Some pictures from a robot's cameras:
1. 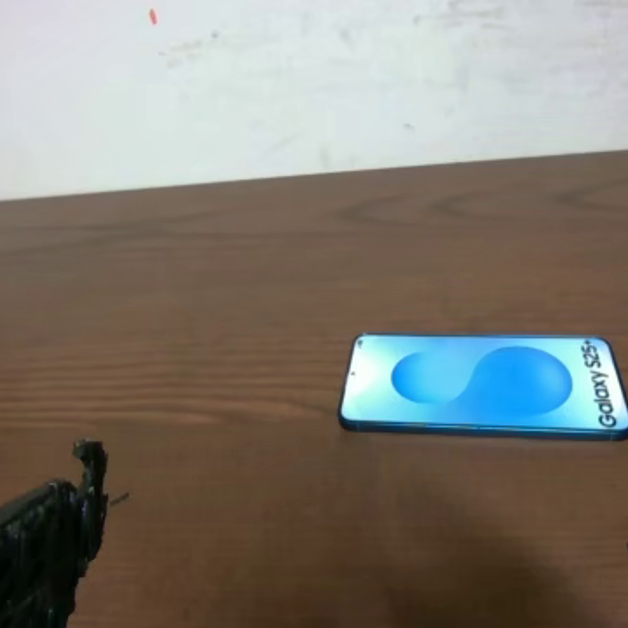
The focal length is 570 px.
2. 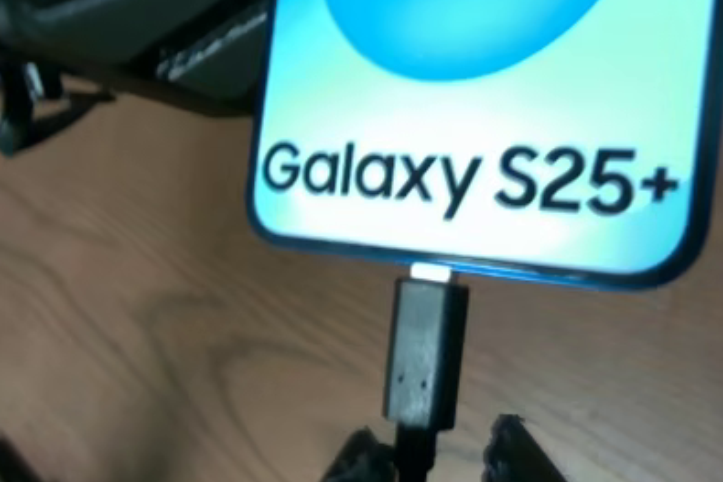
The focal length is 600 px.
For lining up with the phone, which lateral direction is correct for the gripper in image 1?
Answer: Right.
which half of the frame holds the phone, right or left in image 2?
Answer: Right.
